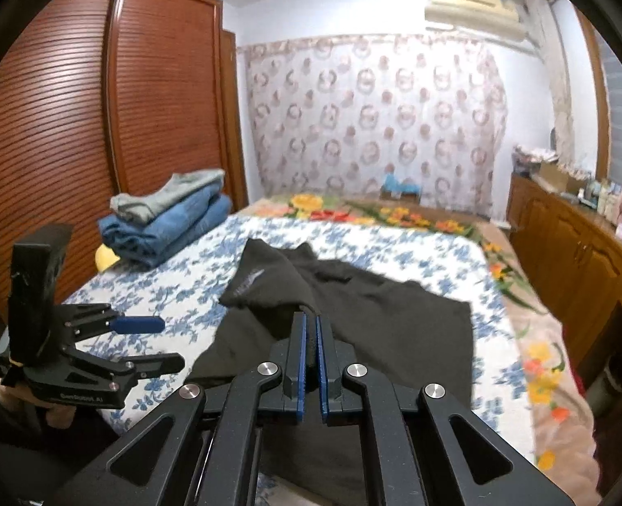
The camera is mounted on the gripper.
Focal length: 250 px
What's the 3D distance the point at <208, 172> to the point at <189, 351>? A rough figure will do. Don't use digits.
Answer:
Forty-one centimetres
Guess how far the point at <288, 138> is from the lens. A rough figure will do. Don't use digits.
Answer:
Two hundred twelve centimetres
Which of these is closer to the viewer: the point at <324, 270> or the point at <223, 244>?
Answer:
The point at <324, 270>
Depth estimate for the point at <208, 172>, please. A rough figure will do. Don't use digits.
Answer:
Fifty-one centimetres
